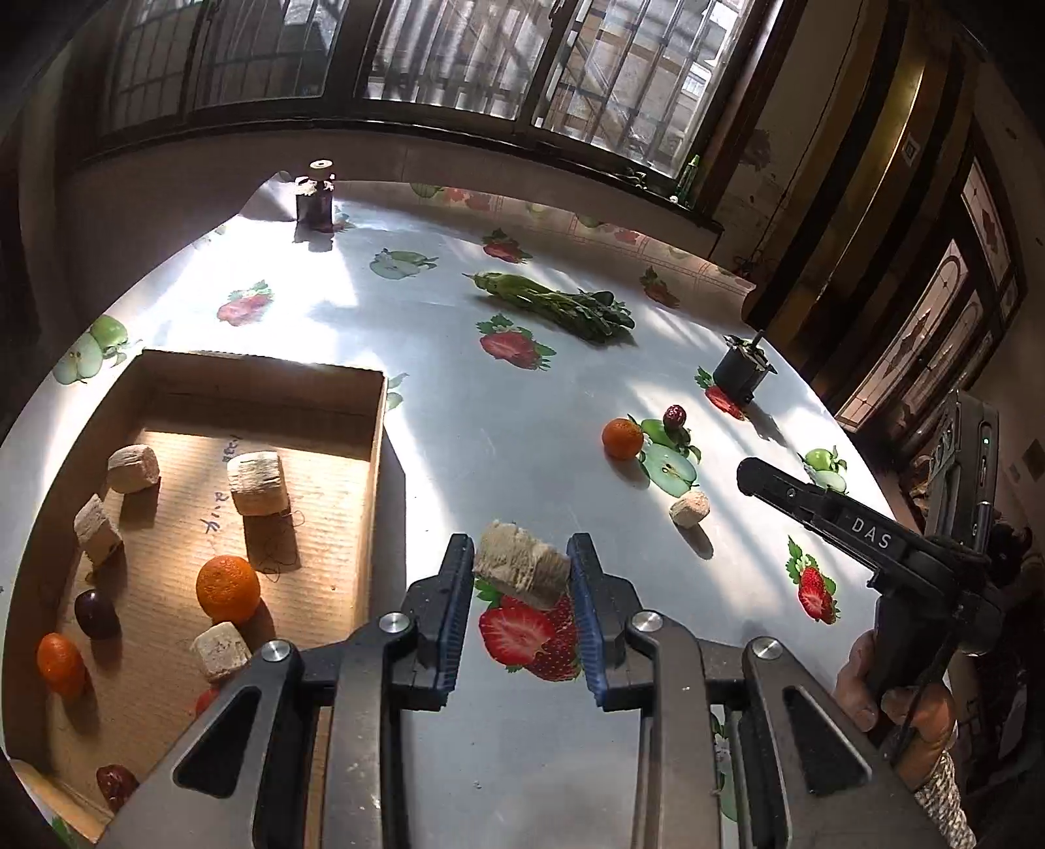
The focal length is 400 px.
1. the orange, width
A. 13.6 centimeters B. 3.3 centimeters C. 6.7 centimeters
B
2. Which of the two, the small dark bottle or the cardboard box, is further from the camera?
A. the small dark bottle B. the cardboard box
A
3. What's the camera depth reading for the beige crumbly block?
A. 10.4 centimeters B. 20.4 centimeters
A
4. Distance between the orange seen at (621, 437) and the cardboard box seen at (375, 450) please
A. 17.7 centimeters B. 28.6 centimeters C. 46.5 centimeters
A
